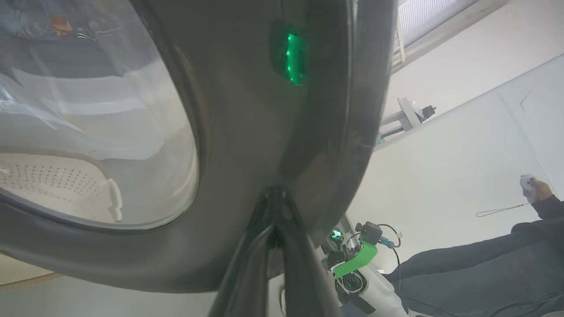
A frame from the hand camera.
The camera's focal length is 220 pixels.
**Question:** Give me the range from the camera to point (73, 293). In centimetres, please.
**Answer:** Approx. 42.7 cm.

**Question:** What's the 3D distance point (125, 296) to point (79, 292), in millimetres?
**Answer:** Approx. 91 mm.

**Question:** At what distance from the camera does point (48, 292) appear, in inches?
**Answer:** Approx. 15.8 in.

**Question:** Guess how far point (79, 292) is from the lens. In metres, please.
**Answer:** Approx. 0.434 m.

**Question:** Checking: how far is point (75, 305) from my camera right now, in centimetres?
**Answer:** Approx. 41.6 cm.

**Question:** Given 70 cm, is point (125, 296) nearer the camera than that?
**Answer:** Yes.

